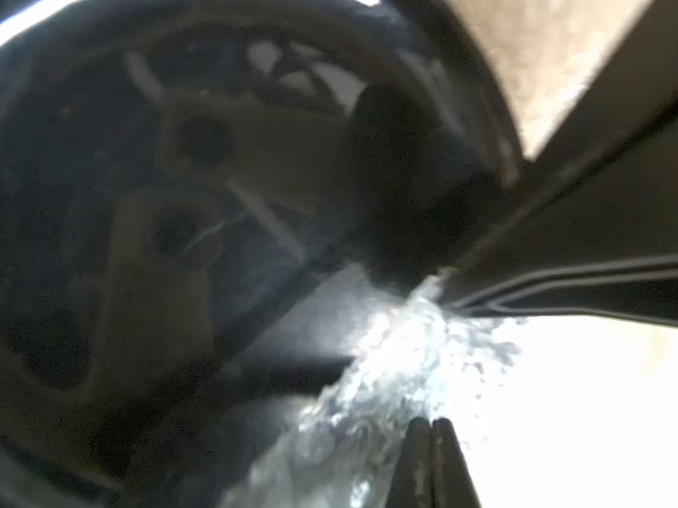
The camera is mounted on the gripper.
Give me the range from the camera to the spot at [54, 457].
[A] 254mm
[B] 97mm
[C] 157mm
[B]
How far into the scene is the spot at [216, 132], counting from the camera?
[A] 308mm
[B] 179mm
[C] 104mm
[D] 530mm
[C]
What is the true 3D distance from the glossy black dinner plate seen at [107, 173] to the spot at [142, 468]?
[A] 123mm
[B] 59mm
[C] 532mm
[D] 256mm
[B]
please estimate depth for the glossy black dinner plate seen at [107, 173]
[A] 99mm
[B] 167mm
[C] 58mm
[A]
What's the range from the camera to the spot at [264, 401]?
[A] 57mm
[B] 107mm
[B]
